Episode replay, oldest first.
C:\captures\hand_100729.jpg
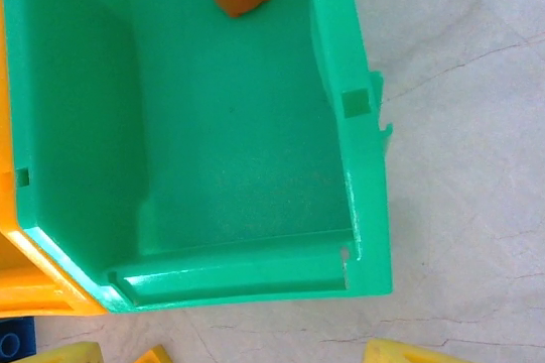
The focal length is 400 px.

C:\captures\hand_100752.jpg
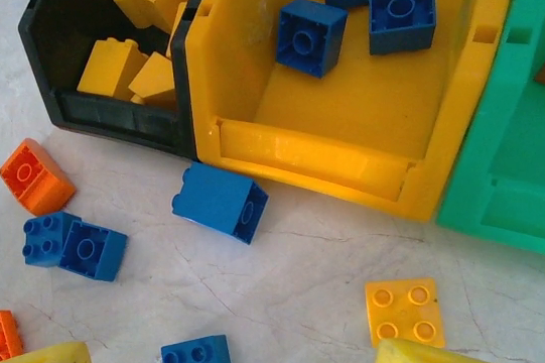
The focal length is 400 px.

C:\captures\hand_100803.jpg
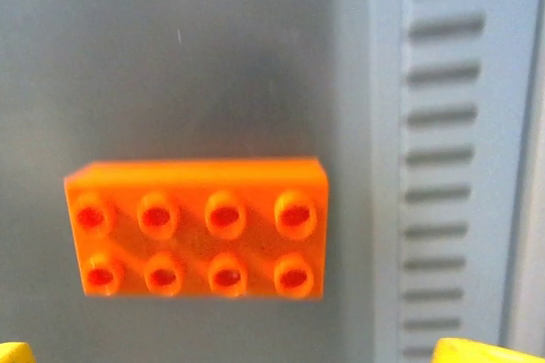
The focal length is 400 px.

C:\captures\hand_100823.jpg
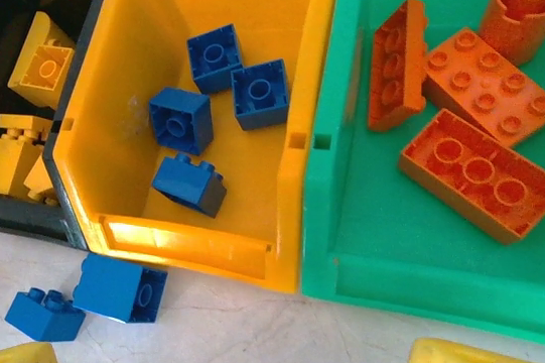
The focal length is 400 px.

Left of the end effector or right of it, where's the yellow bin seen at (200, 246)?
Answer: Left, that's it.
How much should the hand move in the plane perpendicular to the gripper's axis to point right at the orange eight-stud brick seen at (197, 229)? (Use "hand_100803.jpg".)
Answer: 0.008 m to the left and 0.026 m up.
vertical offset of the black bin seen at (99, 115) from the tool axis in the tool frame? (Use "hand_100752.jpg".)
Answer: Looks like 0.017 m up.
